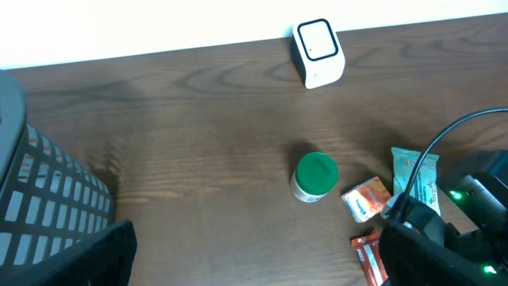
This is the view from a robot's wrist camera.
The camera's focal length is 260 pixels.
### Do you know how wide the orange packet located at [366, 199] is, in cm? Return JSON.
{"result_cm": 7.3}

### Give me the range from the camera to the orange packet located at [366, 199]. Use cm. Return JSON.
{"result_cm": 44.3}

